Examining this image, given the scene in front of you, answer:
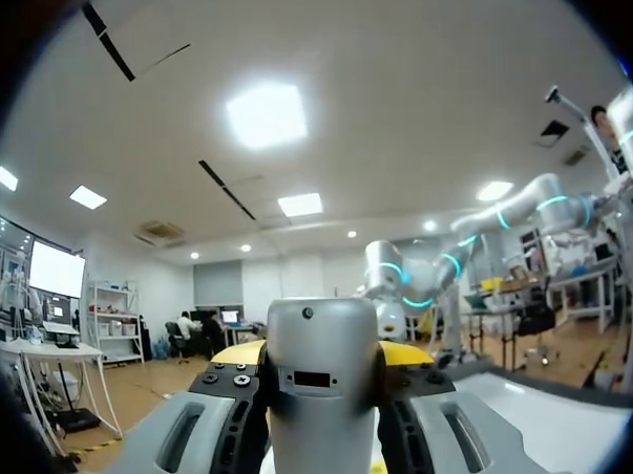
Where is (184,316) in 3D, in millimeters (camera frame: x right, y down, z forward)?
(-3392, 1960, 4681)

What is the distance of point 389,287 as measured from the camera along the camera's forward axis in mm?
493

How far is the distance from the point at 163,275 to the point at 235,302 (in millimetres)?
2018

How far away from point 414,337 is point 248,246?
13.857 ft

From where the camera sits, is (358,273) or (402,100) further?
(358,273)

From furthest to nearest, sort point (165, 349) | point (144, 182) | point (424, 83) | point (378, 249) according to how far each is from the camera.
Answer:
1. point (165, 349)
2. point (144, 182)
3. point (424, 83)
4. point (378, 249)

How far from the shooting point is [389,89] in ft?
5.05

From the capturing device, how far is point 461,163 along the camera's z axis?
2.53m

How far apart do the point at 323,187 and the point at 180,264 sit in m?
4.59

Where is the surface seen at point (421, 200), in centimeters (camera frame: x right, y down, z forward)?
(186.7, -66.7, 363.7)

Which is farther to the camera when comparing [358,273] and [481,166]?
[358,273]

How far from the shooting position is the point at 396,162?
2.57 metres

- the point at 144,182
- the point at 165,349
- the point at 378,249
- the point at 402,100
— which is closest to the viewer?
the point at 378,249

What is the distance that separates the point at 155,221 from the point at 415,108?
13.388 feet

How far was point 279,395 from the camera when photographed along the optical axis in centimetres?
7.5

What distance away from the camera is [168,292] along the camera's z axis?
4546 millimetres

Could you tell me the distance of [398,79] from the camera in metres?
1.42

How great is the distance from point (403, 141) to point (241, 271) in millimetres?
4656

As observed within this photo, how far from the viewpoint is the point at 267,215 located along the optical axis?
3662 mm

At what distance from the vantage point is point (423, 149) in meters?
2.32

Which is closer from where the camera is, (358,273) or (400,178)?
(400,178)

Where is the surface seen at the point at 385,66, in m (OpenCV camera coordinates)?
(0.520, -1.354, 1.306)

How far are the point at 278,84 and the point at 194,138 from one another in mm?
981
